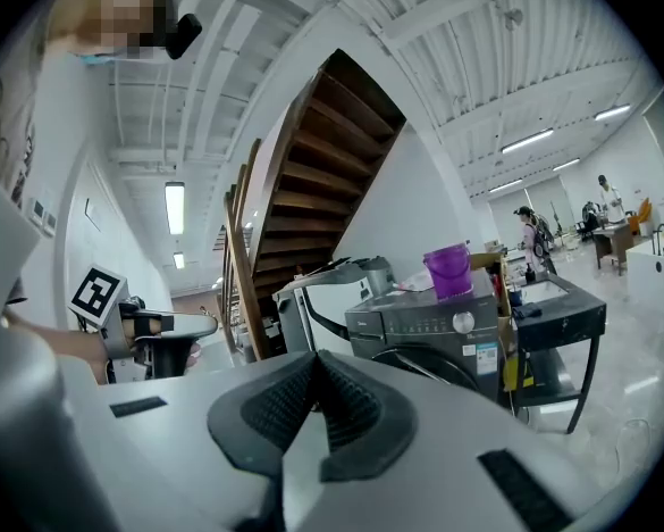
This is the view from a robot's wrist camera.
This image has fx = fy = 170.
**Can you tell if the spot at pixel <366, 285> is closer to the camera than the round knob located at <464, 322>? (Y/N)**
N

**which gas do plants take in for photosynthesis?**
Carbon dioxide

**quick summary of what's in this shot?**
A gripper's dark jaws in a bright white room, with a wooden staircase, a dark front-loading appliance with a bucket on top, a black cart, and people around the room.

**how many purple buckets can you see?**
One

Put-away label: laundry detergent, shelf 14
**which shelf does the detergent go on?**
Shelf 14

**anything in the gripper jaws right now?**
No, they're empty

